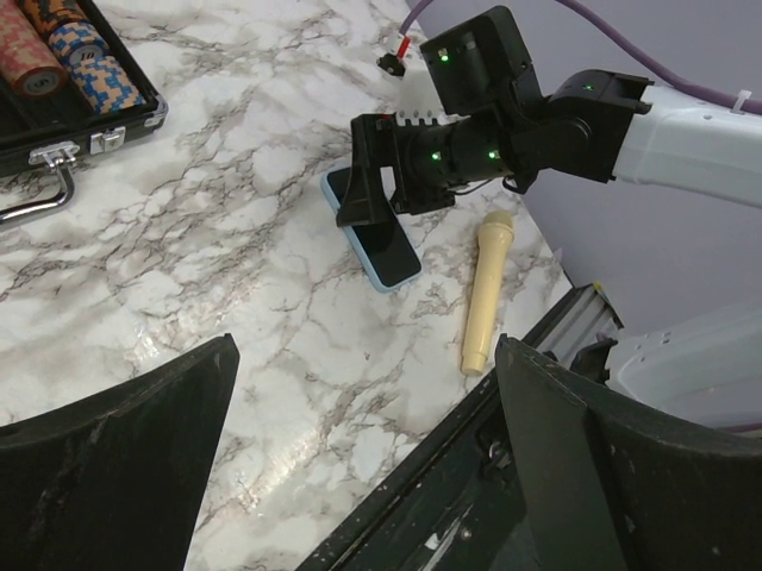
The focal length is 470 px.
the blue case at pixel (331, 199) left/right from fingers: Left: 52 millimetres
the phone left or right of hand: Right
camera range to the blue case: 516 millimetres
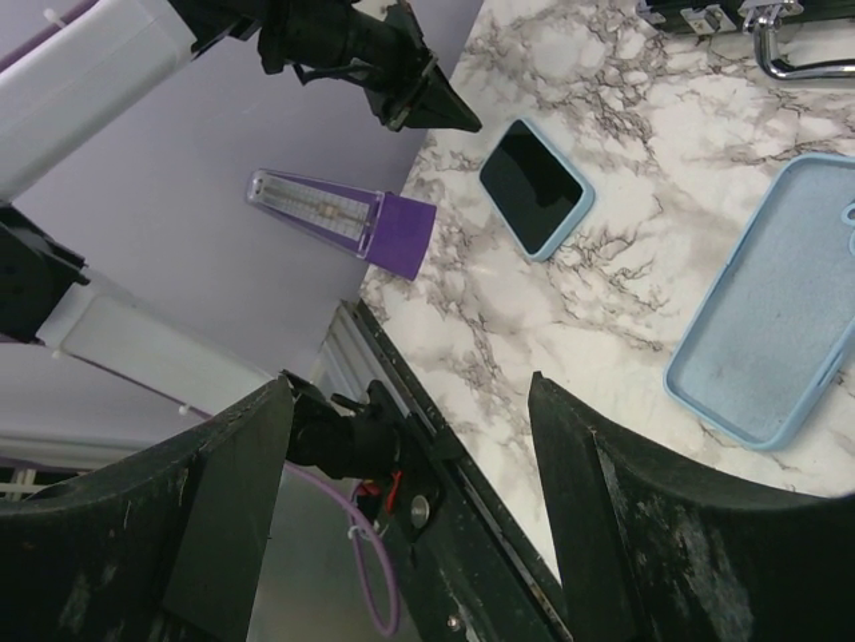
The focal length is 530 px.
the phone left/right from fingers: Right: 100 millimetres
the blue case at pixel (770, 337) left or right of hand: Right
camera range to the blue case at pixel (770, 337): 276 millimetres
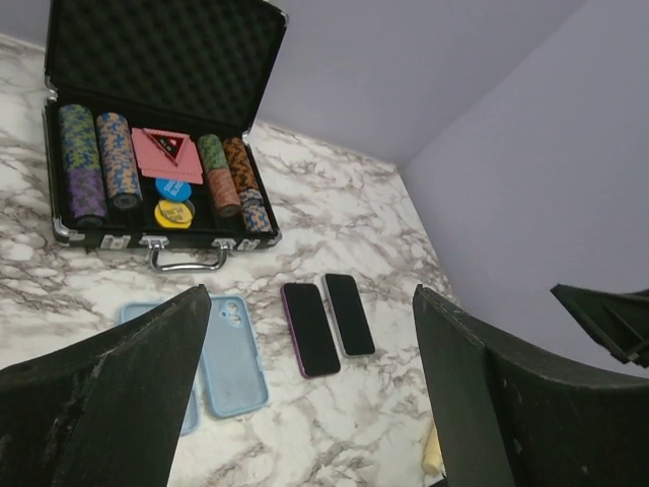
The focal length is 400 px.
camera range to the purple-edged phone at pixel (314, 344): 582 millimetres
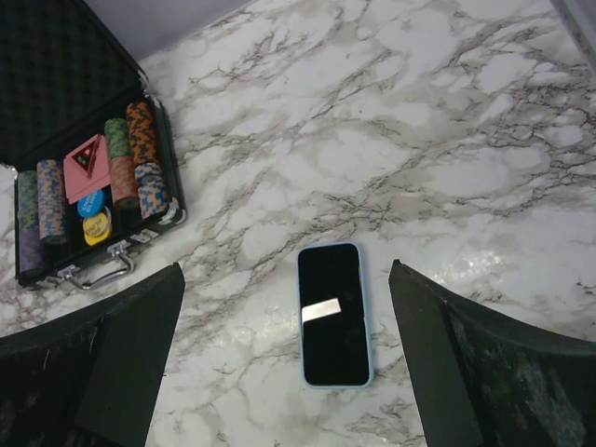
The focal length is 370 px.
camera range to the light blue phone case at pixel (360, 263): 389 millimetres
